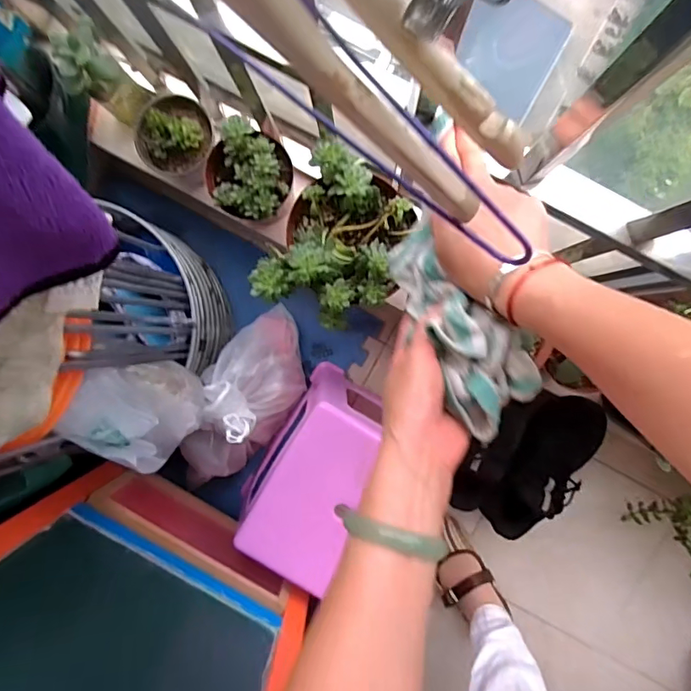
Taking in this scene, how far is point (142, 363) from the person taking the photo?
0.574 metres

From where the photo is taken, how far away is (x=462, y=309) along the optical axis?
358 mm

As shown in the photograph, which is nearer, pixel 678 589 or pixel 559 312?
pixel 559 312

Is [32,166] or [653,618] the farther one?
[653,618]

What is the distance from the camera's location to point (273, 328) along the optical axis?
2.673ft

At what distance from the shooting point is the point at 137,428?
1.743 feet

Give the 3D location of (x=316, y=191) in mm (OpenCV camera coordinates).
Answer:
(-35, -186, 603)

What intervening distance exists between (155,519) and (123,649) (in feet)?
0.545

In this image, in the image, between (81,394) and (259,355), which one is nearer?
(81,394)

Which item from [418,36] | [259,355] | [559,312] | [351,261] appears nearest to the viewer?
[418,36]

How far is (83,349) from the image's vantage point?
1.578 ft

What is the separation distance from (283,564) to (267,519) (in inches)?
2.33

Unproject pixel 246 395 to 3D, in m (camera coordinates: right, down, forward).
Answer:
(-0.144, 0.072, 0.731)

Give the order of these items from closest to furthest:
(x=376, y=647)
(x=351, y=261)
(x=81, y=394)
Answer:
(x=376, y=647)
(x=81, y=394)
(x=351, y=261)

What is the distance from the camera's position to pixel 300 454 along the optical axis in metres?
0.674

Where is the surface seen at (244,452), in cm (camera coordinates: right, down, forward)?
(-15.7, 16.6, 77.6)

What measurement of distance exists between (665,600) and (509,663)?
356mm

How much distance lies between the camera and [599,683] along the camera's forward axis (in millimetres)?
891

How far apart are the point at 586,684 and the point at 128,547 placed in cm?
82.3

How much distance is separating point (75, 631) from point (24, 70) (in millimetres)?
699

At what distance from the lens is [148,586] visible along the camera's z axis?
60.4 centimetres

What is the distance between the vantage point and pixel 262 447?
2.850ft

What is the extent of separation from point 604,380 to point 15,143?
0.976 ft
